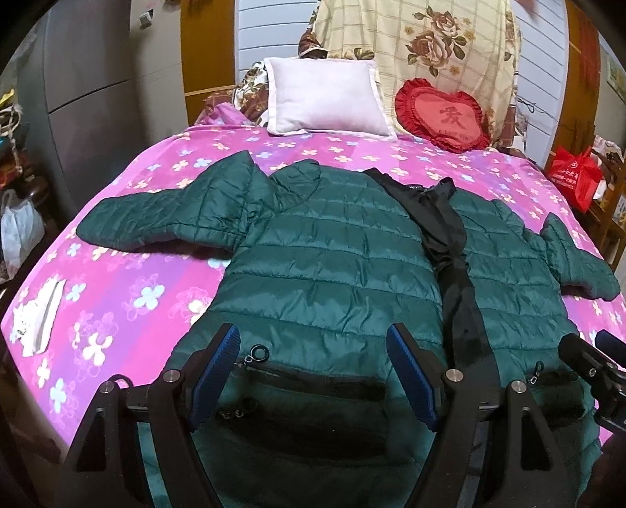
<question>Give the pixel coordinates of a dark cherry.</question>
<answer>Not in this picture</answer>
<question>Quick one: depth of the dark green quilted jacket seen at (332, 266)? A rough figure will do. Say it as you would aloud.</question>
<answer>Two hundred thirty-three millimetres</answer>
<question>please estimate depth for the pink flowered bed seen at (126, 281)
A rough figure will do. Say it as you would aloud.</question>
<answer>Two hundred forty-three millimetres</answer>
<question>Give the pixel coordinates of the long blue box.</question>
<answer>Can't see any long blue box</answer>
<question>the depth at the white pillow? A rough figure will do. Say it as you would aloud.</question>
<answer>Six hundred fifty-five millimetres</answer>
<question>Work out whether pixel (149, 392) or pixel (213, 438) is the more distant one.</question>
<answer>Pixel (213, 438)</answer>
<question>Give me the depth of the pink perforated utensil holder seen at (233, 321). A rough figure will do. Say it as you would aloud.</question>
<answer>Not in this picture</answer>
